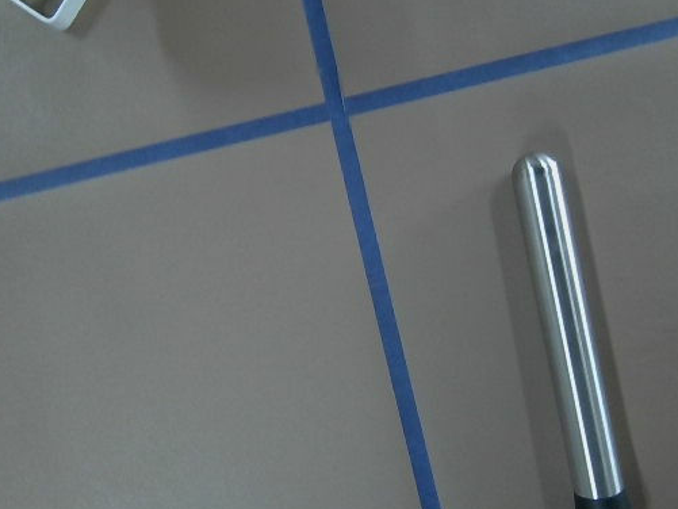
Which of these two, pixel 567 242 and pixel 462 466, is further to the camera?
pixel 462 466

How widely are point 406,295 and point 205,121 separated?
5.48 inches

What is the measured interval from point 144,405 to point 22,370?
0.07 metres

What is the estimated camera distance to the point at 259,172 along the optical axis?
33.2cm

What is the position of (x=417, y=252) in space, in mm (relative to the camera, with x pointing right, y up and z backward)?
(41, 1, -328)

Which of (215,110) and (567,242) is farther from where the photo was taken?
(215,110)

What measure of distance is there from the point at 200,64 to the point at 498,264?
0.612 feet

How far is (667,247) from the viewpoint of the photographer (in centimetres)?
31.9

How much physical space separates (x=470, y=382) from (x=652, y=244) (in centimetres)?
12.0

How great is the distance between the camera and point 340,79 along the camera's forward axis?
1.069 feet

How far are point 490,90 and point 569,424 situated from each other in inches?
6.93

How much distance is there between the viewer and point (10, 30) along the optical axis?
1.101 ft

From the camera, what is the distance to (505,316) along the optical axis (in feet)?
1.07

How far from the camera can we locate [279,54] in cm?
32.7

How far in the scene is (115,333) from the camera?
342 mm

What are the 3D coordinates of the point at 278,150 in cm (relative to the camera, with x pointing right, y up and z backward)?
(-3.2, 5.4, -33.0)

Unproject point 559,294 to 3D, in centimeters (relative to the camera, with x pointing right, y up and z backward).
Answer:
(11.0, -2.0, -31.0)

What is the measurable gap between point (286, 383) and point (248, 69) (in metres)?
0.17

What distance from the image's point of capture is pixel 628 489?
1.076ft

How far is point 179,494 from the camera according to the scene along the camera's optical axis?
345 millimetres
